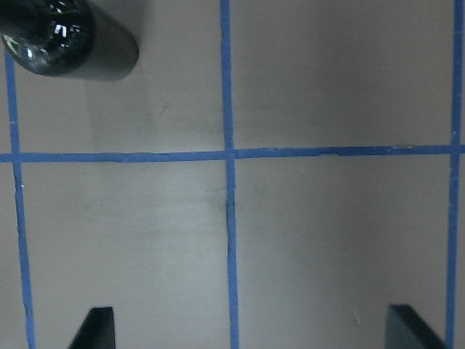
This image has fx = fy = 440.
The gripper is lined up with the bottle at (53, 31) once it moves twelve centimetres to the left and thirteen centimetres up.
